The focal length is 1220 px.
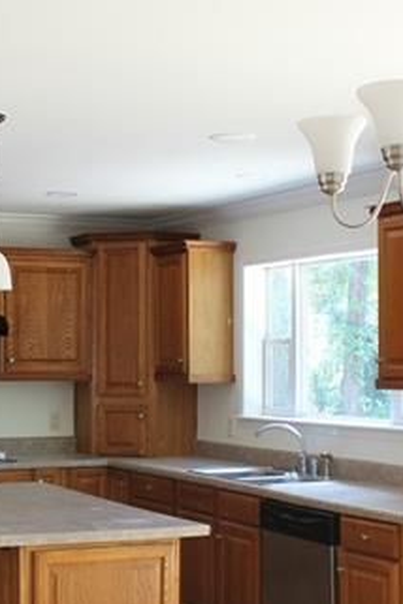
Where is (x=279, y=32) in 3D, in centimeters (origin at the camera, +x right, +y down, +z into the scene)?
(22, -78, 367)

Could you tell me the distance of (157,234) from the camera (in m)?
7.69

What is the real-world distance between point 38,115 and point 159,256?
114 inches

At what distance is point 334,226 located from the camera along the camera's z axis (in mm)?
6579

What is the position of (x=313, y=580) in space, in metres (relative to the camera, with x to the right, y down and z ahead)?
(0.50, 1.24, 5.41)

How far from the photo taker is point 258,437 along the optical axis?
23.4ft

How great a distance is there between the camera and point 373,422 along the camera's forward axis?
6241 millimetres

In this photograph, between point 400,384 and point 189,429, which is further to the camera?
point 189,429

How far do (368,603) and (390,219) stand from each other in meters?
1.68

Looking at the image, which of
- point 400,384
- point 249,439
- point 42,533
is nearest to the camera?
point 42,533

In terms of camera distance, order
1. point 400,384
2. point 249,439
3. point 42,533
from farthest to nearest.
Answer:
point 249,439
point 400,384
point 42,533

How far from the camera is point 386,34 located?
3726 millimetres

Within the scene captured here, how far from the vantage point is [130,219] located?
8.24 meters

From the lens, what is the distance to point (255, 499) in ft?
19.6

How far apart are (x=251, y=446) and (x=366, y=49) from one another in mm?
3650

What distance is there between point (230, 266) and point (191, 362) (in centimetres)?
65

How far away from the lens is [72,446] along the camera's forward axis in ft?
26.4

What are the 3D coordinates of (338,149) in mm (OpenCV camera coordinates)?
(297, -332, 2745)

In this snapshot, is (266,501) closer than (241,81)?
No

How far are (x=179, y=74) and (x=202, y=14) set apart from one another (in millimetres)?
706

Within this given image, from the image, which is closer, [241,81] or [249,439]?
[241,81]

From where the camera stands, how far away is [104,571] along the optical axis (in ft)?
14.1

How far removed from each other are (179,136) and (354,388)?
1.90m
